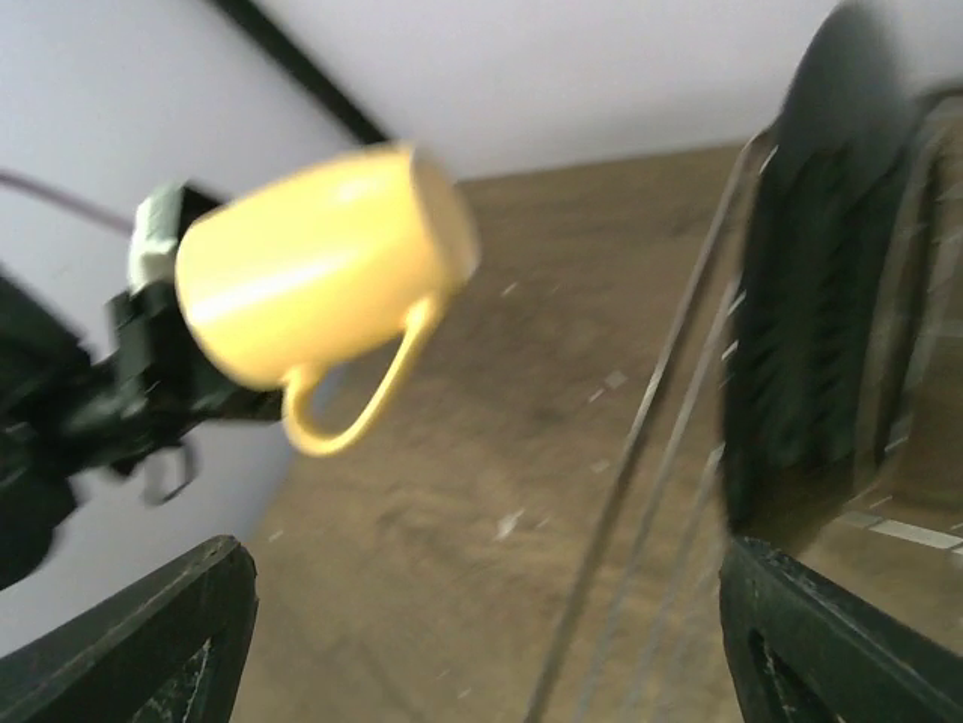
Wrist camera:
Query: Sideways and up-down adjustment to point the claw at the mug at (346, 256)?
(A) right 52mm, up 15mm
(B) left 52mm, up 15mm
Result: B
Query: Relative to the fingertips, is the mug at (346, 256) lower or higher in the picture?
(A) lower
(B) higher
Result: B
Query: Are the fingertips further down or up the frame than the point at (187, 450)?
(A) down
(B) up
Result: A
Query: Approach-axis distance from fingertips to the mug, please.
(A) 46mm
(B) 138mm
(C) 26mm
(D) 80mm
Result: B
